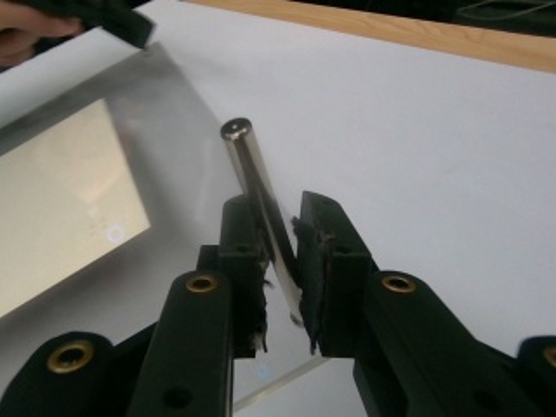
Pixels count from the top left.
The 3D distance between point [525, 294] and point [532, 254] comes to 2.3 cm.
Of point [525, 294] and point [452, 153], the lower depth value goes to point [525, 294].
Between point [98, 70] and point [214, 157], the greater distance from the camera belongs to point [98, 70].
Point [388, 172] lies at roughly 23.8 cm from the camera.
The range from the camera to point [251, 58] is 37.1 cm.
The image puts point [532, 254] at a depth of 19.0 cm.
